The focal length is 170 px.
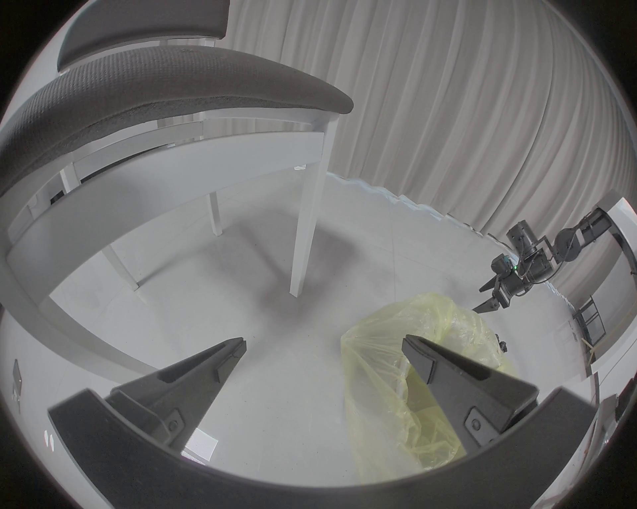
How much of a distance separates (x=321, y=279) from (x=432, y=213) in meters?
1.150

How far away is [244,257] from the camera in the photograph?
0.525m

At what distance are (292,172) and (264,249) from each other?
32.87 inches

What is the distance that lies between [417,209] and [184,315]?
1.405 m

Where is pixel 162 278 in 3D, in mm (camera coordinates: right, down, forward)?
(-465, 69, 400)

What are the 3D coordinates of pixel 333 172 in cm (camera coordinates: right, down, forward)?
(11.1, -63.4, 122.4)

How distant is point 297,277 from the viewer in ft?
1.332

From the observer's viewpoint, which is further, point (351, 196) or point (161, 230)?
point (351, 196)

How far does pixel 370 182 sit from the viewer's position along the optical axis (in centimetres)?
118.2

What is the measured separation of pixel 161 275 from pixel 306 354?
480 millimetres

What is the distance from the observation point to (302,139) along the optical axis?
169 millimetres

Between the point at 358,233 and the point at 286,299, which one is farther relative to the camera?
the point at 358,233

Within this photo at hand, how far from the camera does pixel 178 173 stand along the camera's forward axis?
8.2 centimetres

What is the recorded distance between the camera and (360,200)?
39.50 inches

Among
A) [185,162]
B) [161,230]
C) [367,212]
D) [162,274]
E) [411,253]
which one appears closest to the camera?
[185,162]

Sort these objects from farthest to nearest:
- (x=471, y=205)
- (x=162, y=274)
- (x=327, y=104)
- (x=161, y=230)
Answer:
(x=471, y=205)
(x=161, y=230)
(x=162, y=274)
(x=327, y=104)

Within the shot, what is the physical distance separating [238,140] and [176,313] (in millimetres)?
455

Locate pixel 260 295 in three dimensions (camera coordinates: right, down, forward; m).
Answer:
(-0.158, 0.108, 0.444)

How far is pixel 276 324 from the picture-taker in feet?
1.306

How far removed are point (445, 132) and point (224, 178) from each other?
1325mm

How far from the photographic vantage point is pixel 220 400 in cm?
25.1

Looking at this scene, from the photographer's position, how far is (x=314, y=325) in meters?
0.416

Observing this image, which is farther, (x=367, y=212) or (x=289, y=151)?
(x=367, y=212)
